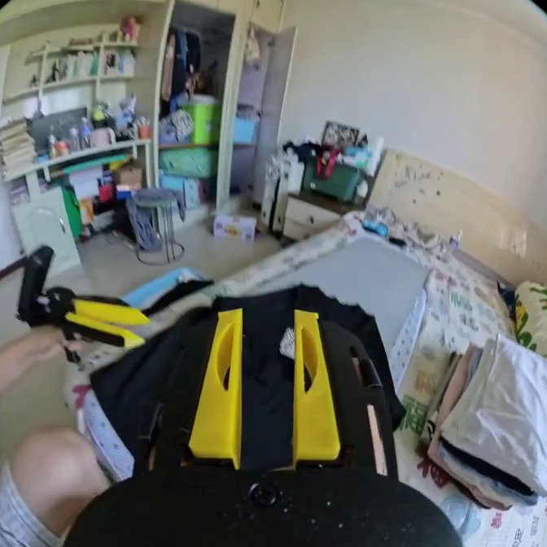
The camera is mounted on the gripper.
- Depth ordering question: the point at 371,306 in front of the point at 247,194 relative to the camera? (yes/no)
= Yes
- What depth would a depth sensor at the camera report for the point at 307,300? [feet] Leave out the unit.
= 2.3
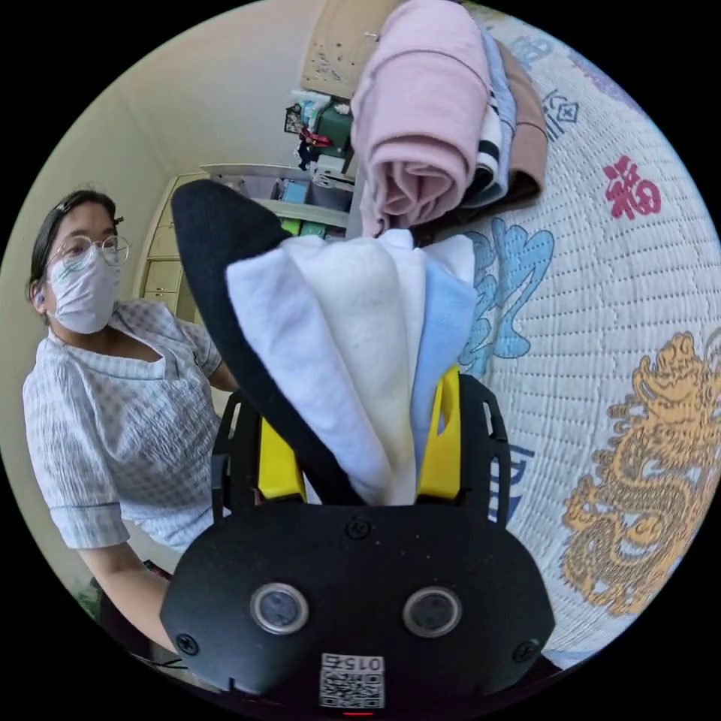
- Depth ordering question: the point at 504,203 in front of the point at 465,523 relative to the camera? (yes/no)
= No
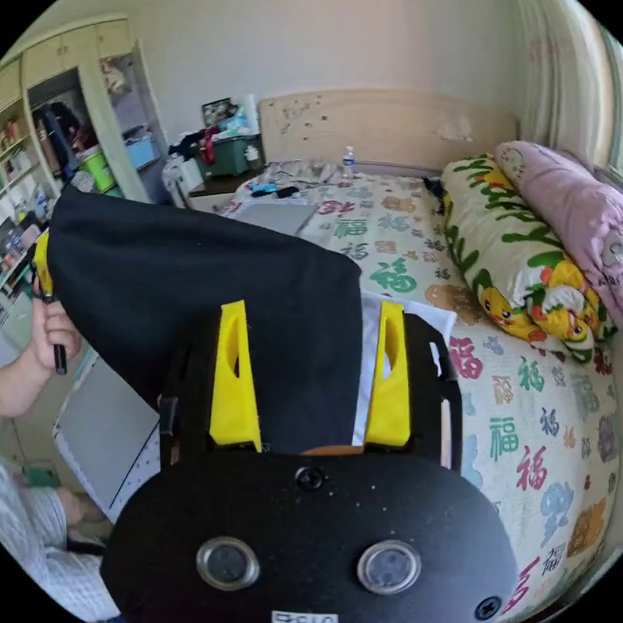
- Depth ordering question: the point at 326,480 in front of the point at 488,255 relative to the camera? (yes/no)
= Yes
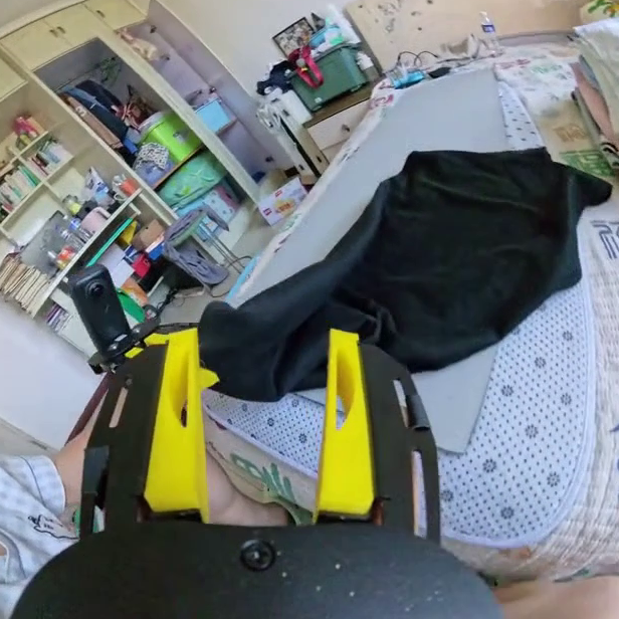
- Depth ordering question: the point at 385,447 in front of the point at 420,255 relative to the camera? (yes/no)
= Yes
